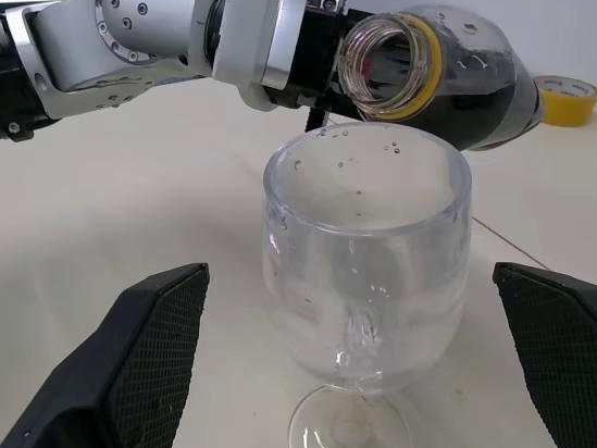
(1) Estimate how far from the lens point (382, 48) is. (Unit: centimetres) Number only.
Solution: 13.7
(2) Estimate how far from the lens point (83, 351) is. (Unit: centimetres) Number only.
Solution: 6.5
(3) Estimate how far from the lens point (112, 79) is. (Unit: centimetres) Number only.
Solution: 23.8
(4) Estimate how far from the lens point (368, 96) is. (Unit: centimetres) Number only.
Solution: 14.0
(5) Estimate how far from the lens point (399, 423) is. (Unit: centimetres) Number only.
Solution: 24.0
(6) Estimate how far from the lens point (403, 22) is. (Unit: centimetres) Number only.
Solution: 13.3
